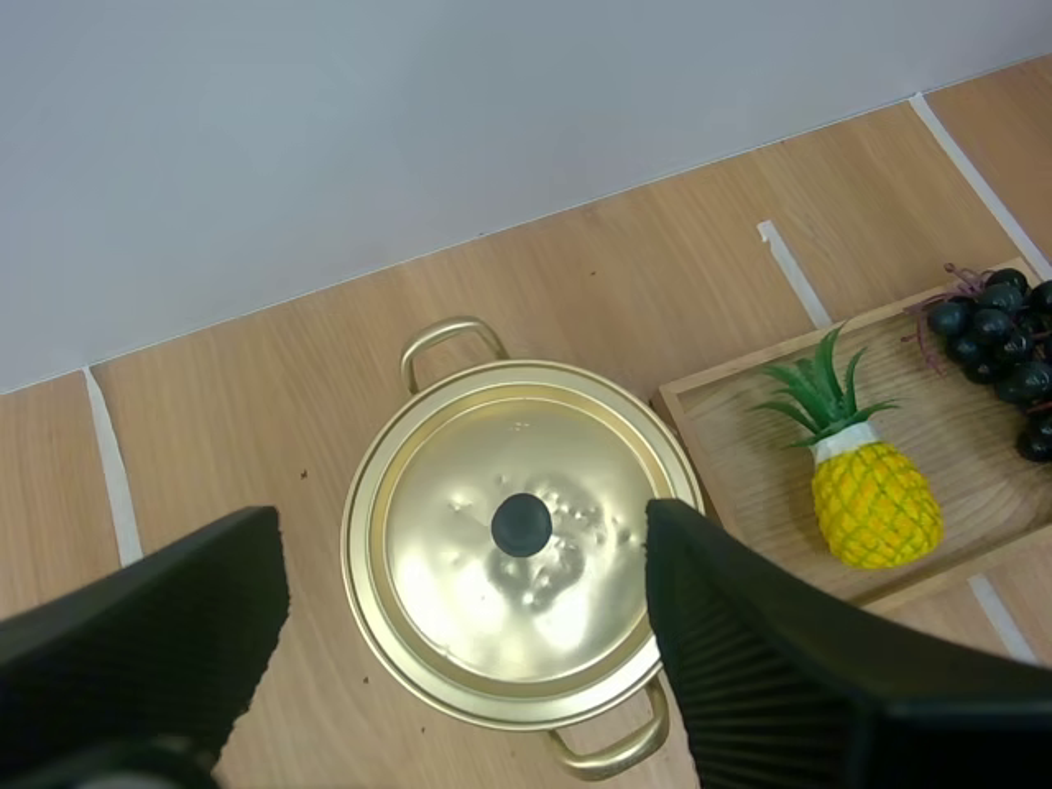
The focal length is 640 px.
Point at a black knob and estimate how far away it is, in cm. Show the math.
Position in the image: (523, 523)
Edges: (521, 493), (521, 558)
Apparent size = 558 − 493 = 65 px
Actual size ≈ 3.0 cm
Depth = focal length × actual size / apparent size = 640 × 3.0 / 65 = 29.5 cm
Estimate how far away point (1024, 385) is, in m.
0.361
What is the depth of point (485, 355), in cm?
41.1
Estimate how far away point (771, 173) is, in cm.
46.3
